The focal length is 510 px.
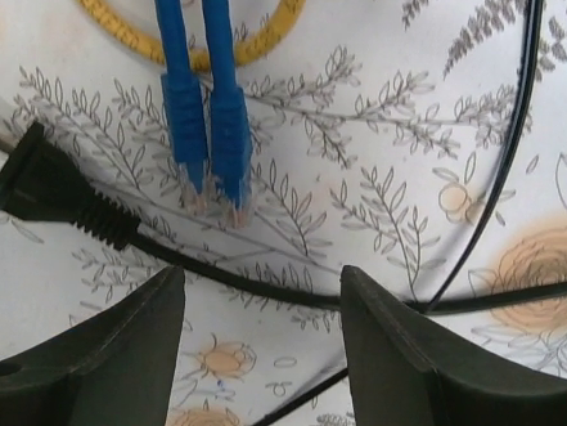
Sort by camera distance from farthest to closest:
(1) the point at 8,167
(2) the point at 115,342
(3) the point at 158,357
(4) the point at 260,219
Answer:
(4) the point at 260,219, (1) the point at 8,167, (3) the point at 158,357, (2) the point at 115,342

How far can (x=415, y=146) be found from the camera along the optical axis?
153mm

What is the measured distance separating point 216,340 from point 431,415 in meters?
0.125

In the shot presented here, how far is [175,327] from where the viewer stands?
0.437 ft

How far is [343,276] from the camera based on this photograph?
147 mm

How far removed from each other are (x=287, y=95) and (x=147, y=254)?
6.9 centimetres

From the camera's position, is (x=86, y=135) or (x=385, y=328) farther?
(x=86, y=135)

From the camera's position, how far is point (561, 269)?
17.1cm

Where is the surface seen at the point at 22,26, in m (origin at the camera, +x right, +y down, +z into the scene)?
(-0.073, -0.052, 0.138)

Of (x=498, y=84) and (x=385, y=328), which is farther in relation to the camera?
(x=498, y=84)

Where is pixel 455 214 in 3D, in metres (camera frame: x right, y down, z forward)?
(0.055, 0.000, 0.163)

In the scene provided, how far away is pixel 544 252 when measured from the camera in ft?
0.554

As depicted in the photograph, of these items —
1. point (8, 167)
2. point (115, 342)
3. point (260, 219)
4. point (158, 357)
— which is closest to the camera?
point (115, 342)

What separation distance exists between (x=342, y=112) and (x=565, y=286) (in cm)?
9.8

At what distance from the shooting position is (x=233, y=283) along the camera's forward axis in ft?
0.562

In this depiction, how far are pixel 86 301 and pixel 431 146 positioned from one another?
5.01 inches

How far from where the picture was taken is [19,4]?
0.445 ft

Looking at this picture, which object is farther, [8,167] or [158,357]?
[8,167]

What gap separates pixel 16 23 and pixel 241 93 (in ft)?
0.225

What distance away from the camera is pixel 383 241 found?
167 mm

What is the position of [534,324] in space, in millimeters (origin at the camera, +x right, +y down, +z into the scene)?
(89, 40, 181)

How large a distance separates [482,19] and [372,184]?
0.180 feet

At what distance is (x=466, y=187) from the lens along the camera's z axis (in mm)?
159
